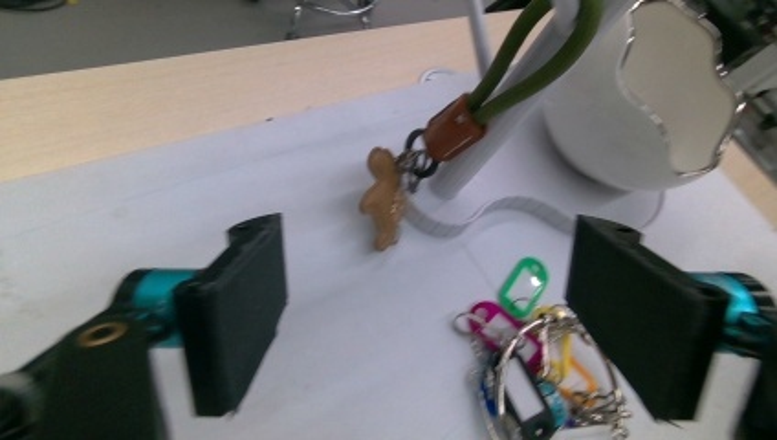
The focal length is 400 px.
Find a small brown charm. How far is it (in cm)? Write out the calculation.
Position in the image: (382, 204)
Endpoints: (382, 149), (382, 250)
Size in pixels = 250 - 149 = 101 px
Actual size ≈ 5.6 cm
Distance = focal length * actual size / size in pixels = 400 * 5.6 / 101 = 22.2 cm
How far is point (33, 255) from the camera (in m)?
0.175
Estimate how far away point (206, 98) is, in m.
0.261
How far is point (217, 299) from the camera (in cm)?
6.8
